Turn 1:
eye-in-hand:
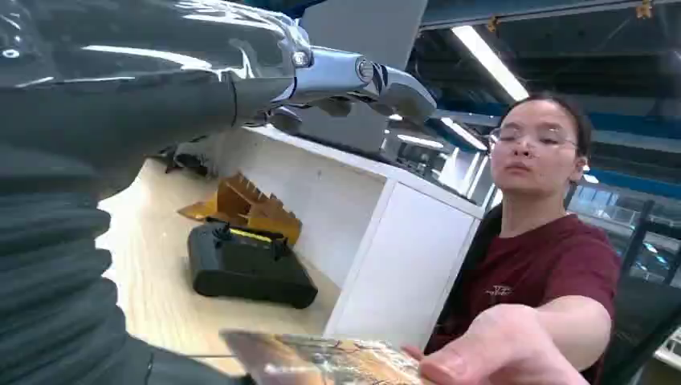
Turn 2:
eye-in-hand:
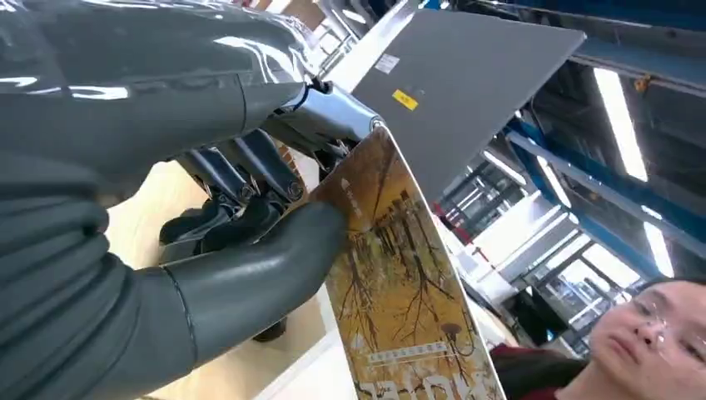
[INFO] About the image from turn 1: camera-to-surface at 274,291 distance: 19.5in
